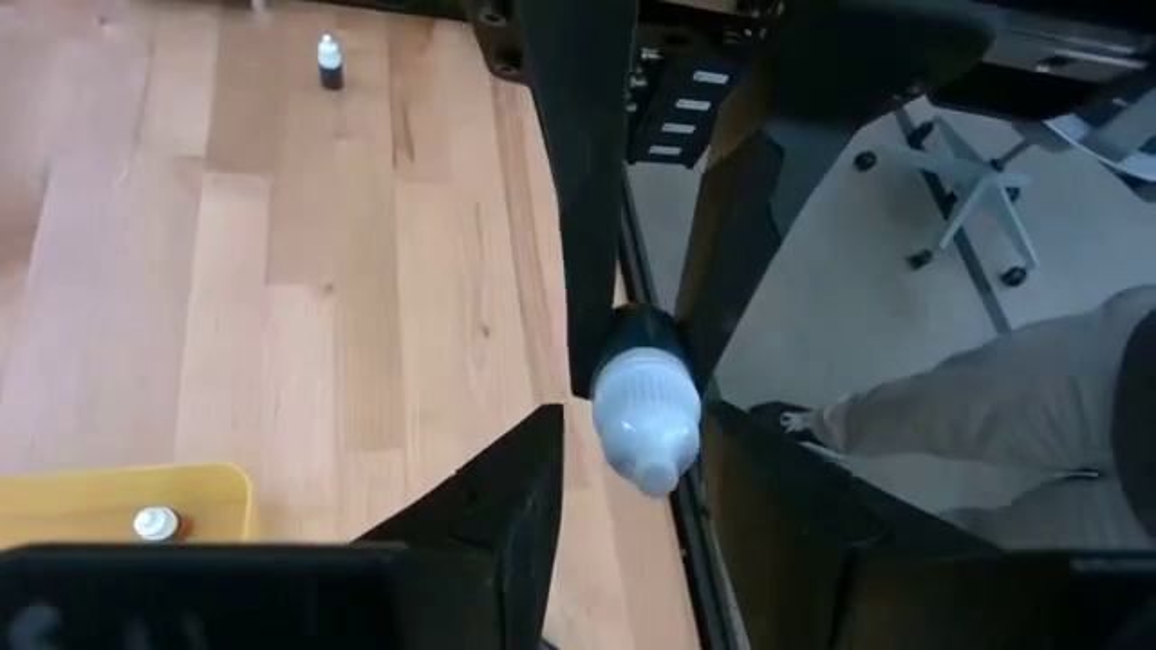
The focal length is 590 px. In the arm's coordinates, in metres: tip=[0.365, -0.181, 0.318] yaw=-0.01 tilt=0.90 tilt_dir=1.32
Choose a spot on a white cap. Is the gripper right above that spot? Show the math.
White cap: at (643, 405)
Where the gripper would land: (637, 433)
Gap right in the picture ≈ -0.006 m
Gap up in the picture ≈ -0.002 m
Picture right, in the arm's axes = (cos(yaw), sin(yaw)) = (cos(-0.01), sin(-0.01)) = (1.000, -0.010)
Picture up, in the arm's axes = (-sin(yaw), cos(yaw)) = (0.010, 1.000)
Move = gap right × picture right + gap up × picture up = -0.006 × (1.000, -0.010) + (-0.002) × (0.010, 1.000) = (-0.006, -0.002) m
Goal = tip + move = (0.365, -0.181) + (-0.006, -0.002) = (0.359, -0.183) m
Distance to move = √((-0.006)² + (-0.002)²) = 0.006 m
Lined up (within 0.02 m)? 0.006 < 0.02, so yes
